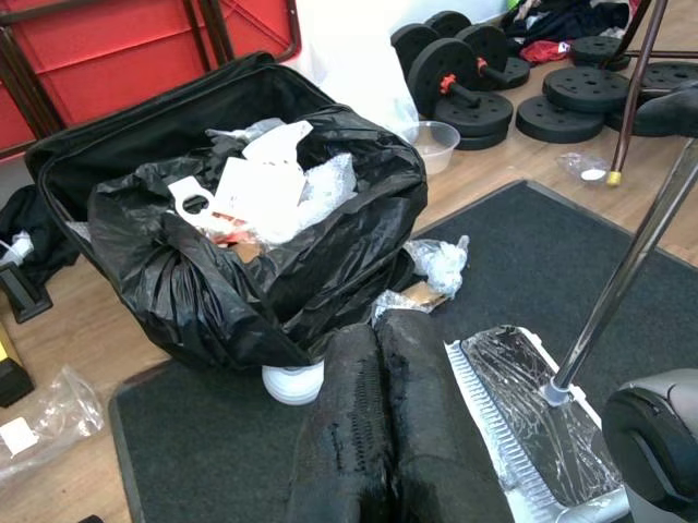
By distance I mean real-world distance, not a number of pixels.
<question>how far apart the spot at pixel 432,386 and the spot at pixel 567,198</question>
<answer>93.5 cm</answer>
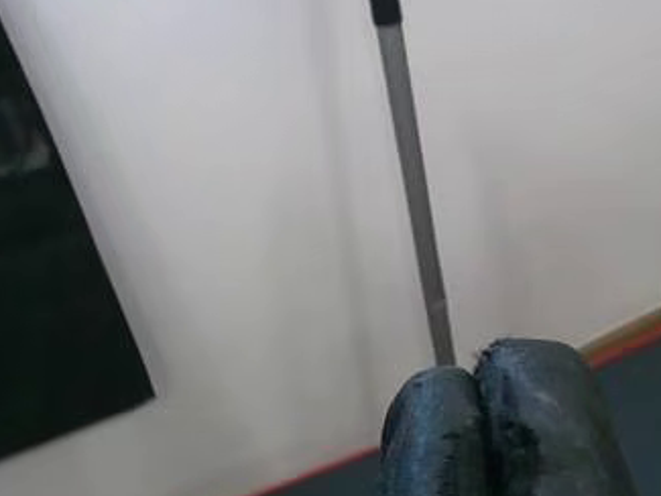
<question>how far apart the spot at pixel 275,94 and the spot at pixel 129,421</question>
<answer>35.0 cm</answer>
